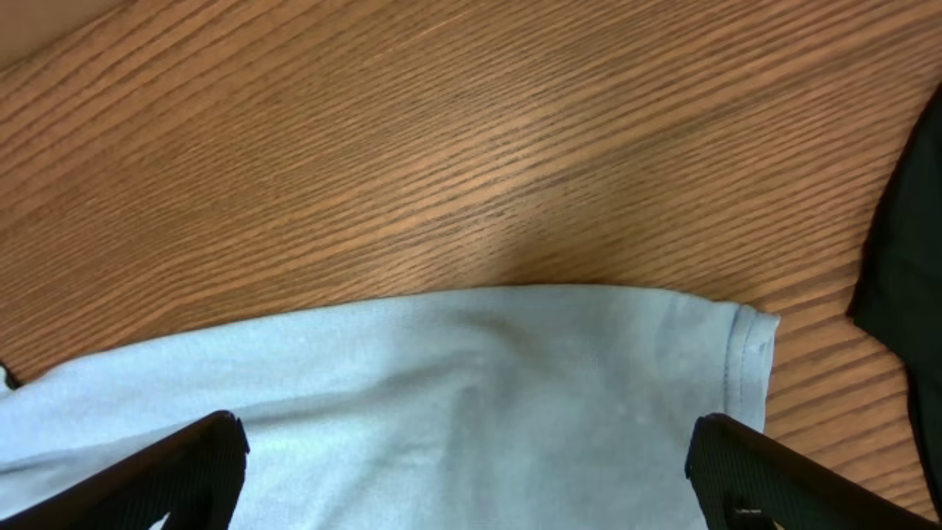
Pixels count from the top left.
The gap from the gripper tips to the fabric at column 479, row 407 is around 135 millimetres.
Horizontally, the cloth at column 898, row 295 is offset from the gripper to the right.
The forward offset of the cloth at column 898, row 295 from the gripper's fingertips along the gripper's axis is 99 millimetres.
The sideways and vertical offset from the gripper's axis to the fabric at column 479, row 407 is 5 millimetres right and 84 millimetres down.
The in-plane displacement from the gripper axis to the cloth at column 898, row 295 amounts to 175 millimetres right and 21 millimetres down.
